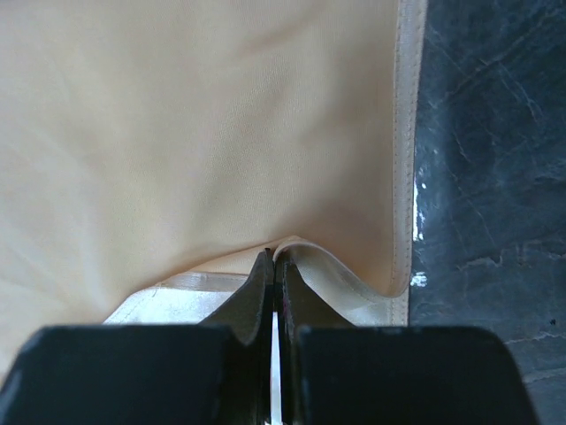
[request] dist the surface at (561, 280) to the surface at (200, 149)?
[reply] 15.1 centimetres.
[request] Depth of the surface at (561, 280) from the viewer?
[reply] 13.2 centimetres.
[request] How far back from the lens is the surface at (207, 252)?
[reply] 15.9 centimetres.
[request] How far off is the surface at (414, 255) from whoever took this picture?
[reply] 14.0 centimetres.
